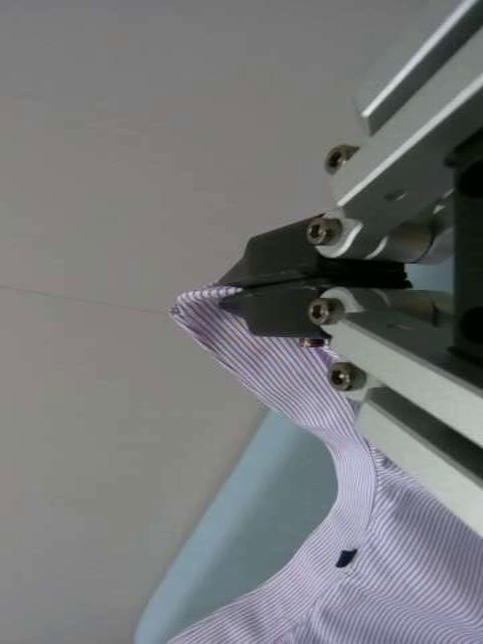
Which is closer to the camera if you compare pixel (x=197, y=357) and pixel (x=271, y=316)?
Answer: pixel (x=271, y=316)
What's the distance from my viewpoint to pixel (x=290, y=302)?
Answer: 105 mm
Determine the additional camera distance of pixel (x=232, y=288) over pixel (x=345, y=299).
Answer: 40 mm
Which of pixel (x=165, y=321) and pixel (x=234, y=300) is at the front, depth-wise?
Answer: pixel (x=234, y=300)
